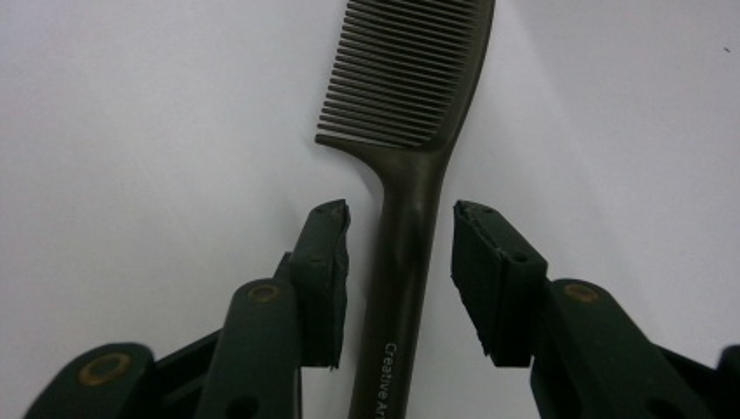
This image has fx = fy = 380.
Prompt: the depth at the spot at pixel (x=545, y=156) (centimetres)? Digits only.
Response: 14.6

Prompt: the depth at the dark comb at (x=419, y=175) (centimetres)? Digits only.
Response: 12.6

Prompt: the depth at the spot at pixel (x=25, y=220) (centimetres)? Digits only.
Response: 11.6

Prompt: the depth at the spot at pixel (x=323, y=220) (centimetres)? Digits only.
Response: 8.9

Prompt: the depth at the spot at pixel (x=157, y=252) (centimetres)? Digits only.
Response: 12.3

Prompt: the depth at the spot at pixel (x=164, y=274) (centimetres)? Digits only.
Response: 12.4

